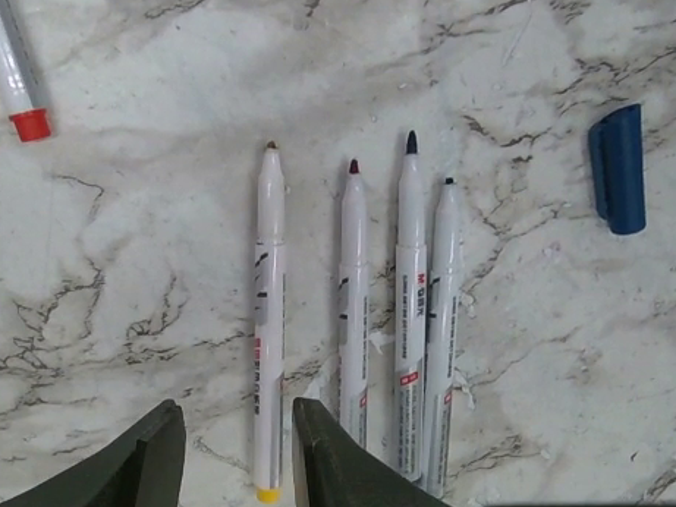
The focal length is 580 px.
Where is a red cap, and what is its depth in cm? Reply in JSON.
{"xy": [32, 126], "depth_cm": 16.0}
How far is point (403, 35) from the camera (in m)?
0.172
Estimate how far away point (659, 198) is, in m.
0.203
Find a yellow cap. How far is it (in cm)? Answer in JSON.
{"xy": [267, 496], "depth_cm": 21.7}
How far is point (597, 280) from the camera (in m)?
0.212
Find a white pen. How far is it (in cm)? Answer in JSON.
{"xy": [270, 217], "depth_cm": 18.1}
